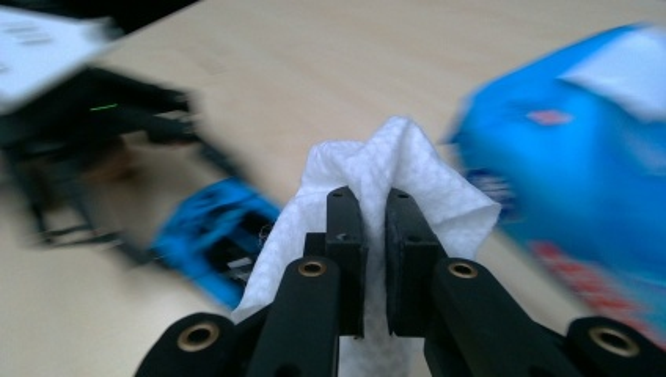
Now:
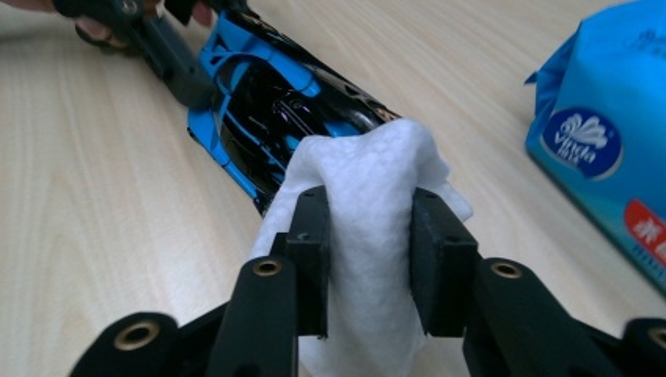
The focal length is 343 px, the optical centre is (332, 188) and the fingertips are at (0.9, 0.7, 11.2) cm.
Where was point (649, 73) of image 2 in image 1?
[522, 139]
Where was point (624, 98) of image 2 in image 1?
[514, 159]
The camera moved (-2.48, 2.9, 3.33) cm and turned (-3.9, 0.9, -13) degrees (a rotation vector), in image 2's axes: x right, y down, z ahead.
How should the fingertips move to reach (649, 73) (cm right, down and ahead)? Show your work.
Match in image 1: (522, 139)
Lens distortion: small
Corrected for the turn = (522, 139) rotated by (3.9, -0.9, 13) degrees = (525, 159)
Parallax in x = 525 - 649 = -124 px
Pixels from centre = 525 - 332 = 193 px
Depth = (focal length × move right - pixels from centre × move ahead) / parallax = (343 × (-2.48) - 193 × 3.33) / (-124) = (-850.64 - 642.69) / (-124) = -1493.33 / (-124) = 12.0 cm
Right of the camera = (x - centre x) × depth / focal length = (649 - 332) × 12.0 / 343 = 11.1 cm
Down from the camera = (y - centre y) × depth / focal length = (73 - 188) × 12.0 / 343 = -4.0 cm
Offset = (right, down, depth) - fingertips = (11.1, -4.0, 12.0) - (0.9, 0.7, 11.2) = (10.2, -4.7, 0.8) cm
Between the fingers? no
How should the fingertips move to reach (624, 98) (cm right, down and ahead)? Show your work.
Match in image 1: (514, 159)
Lens distortion: small
Corrected for the turn = (514, 159) rotated by (3.9, -0.9, 13) degrees = (512, 177)
Parallax in x = 512 - 624 = -112 px
Pixels from centre = 512 - 332 = 180 px
Depth = (focal length × move right - pixels from centre × move ahead) / parallax = (343 × (-2.48) - 180 × 3.33) / (-112) = (-850.64 - 599.4) / (-112) = -1450.04 / (-112) = 12.9 cm
Right of the camera = (x - centre x) × depth / focal length = (624 - 332) × 12.9 / 343 = 11.0 cm
Down from the camera = (y - centre y) × depth / focal length = (98 - 188) × 12.9 / 343 = -3.4 cm
Offset = (right, down, depth) - fingertips = (11.0, -3.4, 12.9) - (0.9, 0.7, 11.2) = (10.1, -4.1, 1.7) cm
Between the fingers? no
